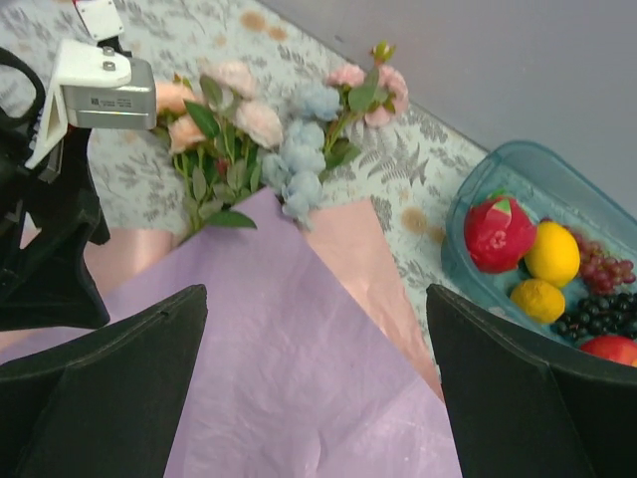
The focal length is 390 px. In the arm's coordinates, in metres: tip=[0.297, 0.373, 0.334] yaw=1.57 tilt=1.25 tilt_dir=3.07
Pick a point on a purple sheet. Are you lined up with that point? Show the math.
Purple sheet: at (302, 392)
Spot straight below the gripper: (256, 358)
Error right in the picture ≈ 0.049 m
Error up in the picture ≈ -0.034 m
Picture right, in the arm's axes = (cos(yaw), sin(yaw)) = (cos(1.57), sin(1.57)) = (0.001, 1.000)
Picture up, in the arm's axes = (-sin(yaw), cos(yaw)) = (-1.000, 0.001)
Move = error right × picture right + error up × picture up = 0.049 × (0.001, 1.000) + (-0.034) × (-1.000, 0.001) = (0.034, 0.049) m
Target = tip + move = (0.297, 0.373) + (0.034, 0.049) = (0.331, 0.422) m
Distance to move = √(0.034² + 0.049²) = 0.060 m
Lined up (within 0.02 m)? 0.060 ≥ 0.02, so no
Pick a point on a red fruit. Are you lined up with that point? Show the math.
Red fruit: at (501, 233)
Spot straight below the gripper: (256, 358)
Error right in the picture ≈ 0.278 m
Error up in the picture ≈ 0.145 m
Picture right, in the arm's axes = (cos(yaw), sin(yaw)) = (cos(1.57), sin(1.57)) = (0.001, 1.000)
Picture up, in the arm's axes = (-sin(yaw), cos(yaw)) = (-1.000, 0.001)
Move = error right × picture right + error up × picture up = 0.278 × (0.001, 1.000) + 0.145 × (-1.000, 0.001) = (-0.145, 0.278) m
Target = tip + move = (0.297, 0.373) + (-0.145, 0.278) = (0.152, 0.651) m
Distance to move = √((-0.145)² + 0.278²) = 0.314 m
Lined up (within 0.02 m)? 0.314 ≥ 0.02, so no
